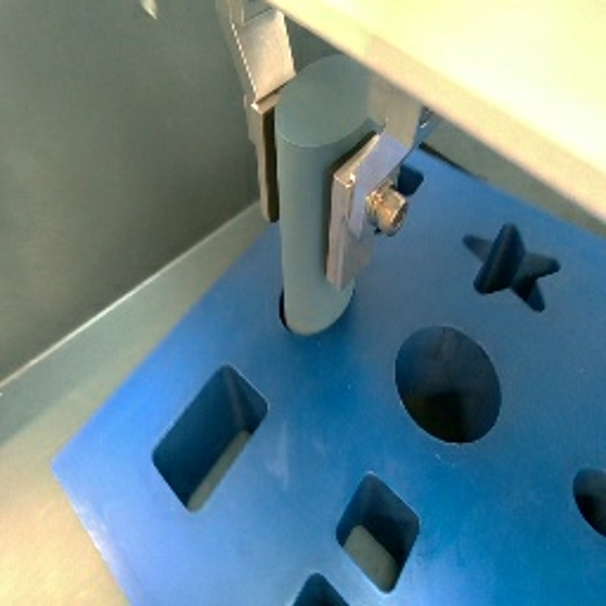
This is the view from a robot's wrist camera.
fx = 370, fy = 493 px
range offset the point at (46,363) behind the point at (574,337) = 69 millimeters
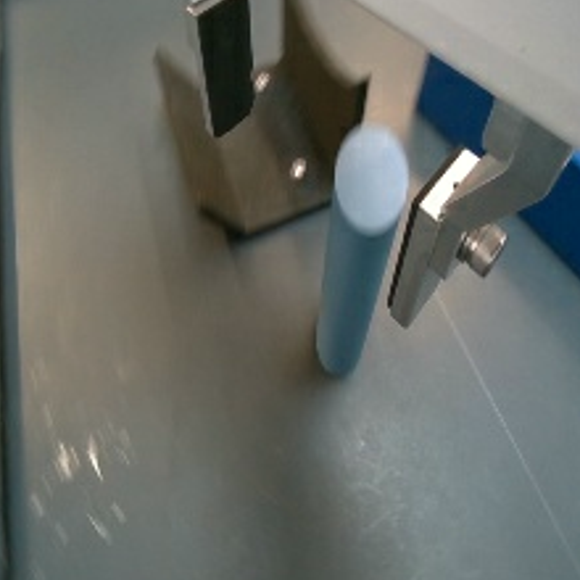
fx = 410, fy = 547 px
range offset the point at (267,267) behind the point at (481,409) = 35 millimeters
